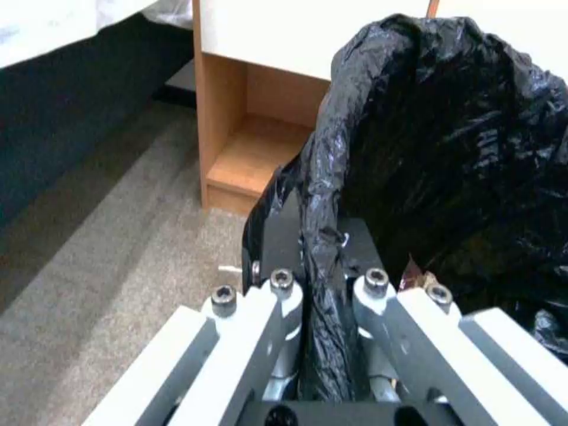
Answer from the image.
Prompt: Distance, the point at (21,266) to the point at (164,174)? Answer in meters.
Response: 0.320

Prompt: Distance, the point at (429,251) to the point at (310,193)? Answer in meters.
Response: 0.153

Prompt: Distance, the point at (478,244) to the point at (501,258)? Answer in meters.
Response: 0.016

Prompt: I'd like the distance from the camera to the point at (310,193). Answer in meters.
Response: 0.107

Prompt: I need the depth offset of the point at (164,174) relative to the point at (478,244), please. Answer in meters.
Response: 0.542

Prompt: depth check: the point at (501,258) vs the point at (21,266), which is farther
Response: point at (21,266)

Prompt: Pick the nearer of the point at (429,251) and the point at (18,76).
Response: point at (429,251)

